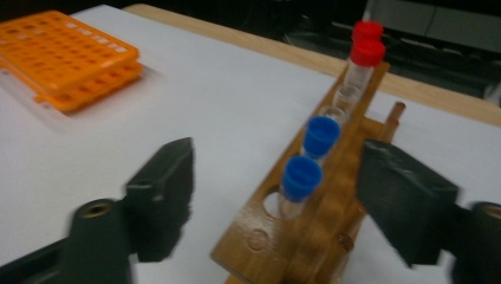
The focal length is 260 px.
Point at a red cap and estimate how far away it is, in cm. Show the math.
Position in the image: (368, 50)
Edge pixels: (350, 53), (384, 53)
Apparent size = 384 − 350 = 34 px
Physical size ≈ 2.2 cm
Depth = focal length × physical size / apparent size = 260 × 2.2 / 34 = 16.8 cm
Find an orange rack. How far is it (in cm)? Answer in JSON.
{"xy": [73, 63], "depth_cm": 32.5}
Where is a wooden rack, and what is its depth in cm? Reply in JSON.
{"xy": [272, 251], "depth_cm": 12.4}
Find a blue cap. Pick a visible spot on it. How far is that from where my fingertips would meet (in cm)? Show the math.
Where the fingertips would meet: pixel (270, 156), depth ≈ 11.2 cm
Blue cap: pixel (301, 178), depth ≈ 11.2 cm
Forward = object depth − fingertip depth = 11.2 − 11.2 = 0.0 cm
Right of the fingertips ≈ 1.4 cm
Down from the fingertips ≈ 0.9 cm
Total distance = √(forward² + right² + down²) = √(0.0² + 1.4² + 0.9²) = 1.7 cm
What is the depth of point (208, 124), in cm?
31.3
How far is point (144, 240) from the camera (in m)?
0.070
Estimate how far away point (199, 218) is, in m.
0.227
